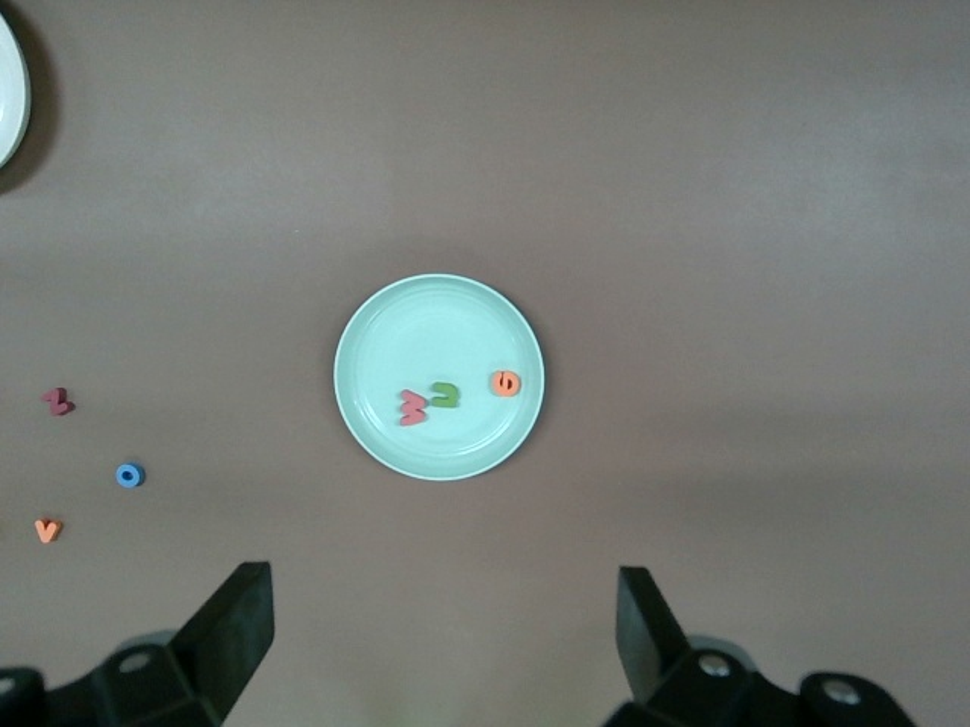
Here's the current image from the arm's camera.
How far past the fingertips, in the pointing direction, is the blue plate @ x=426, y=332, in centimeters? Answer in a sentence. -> Along where the gripper points, the separation between its tips and the blue plate @ x=426, y=332 is 41.0cm.
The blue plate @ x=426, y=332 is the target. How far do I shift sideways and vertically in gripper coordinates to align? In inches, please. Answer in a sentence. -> The sideways and vertical offset from the gripper's axis to the blue plate @ x=426, y=332 is 1.8in to the left and 1.8in up.
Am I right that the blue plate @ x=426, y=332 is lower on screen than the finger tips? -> No.
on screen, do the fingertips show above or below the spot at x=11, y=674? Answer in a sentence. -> In the image, the fingertips are above the spot at x=11, y=674.
